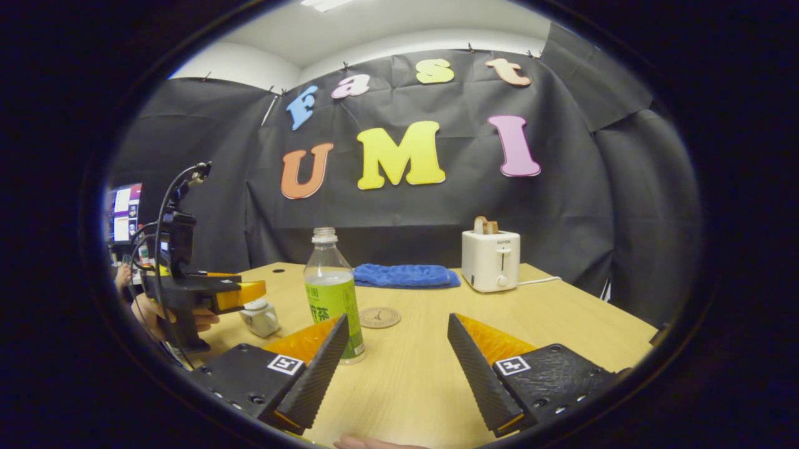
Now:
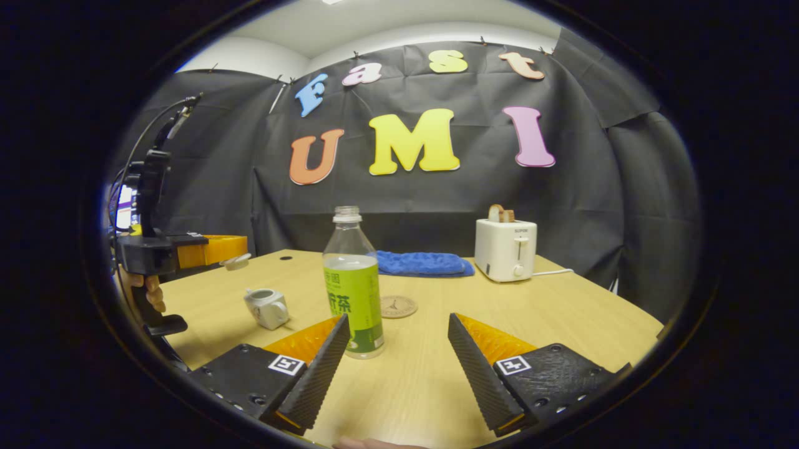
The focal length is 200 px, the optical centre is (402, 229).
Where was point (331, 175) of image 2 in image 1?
[321, 189]
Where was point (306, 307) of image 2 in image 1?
[294, 317]
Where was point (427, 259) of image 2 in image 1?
[414, 271]
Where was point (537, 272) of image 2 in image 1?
[522, 281]
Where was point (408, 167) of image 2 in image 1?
[395, 181]
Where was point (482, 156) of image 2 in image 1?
[468, 167]
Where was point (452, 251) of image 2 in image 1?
[439, 263]
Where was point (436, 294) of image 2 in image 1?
[420, 305]
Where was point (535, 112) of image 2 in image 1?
[521, 120]
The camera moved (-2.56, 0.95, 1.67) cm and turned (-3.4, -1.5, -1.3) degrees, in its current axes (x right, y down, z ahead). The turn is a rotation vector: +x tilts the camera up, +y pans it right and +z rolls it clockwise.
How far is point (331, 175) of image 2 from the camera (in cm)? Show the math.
Same point in image 1: (321, 189)
Lens distortion: too large to triangulate
Estimated depth ≈ 82.8 cm
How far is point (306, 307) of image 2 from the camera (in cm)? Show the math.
Same point in image 1: (294, 317)
Lens distortion: too large to triangulate
Estimated depth ≈ 33.2 cm
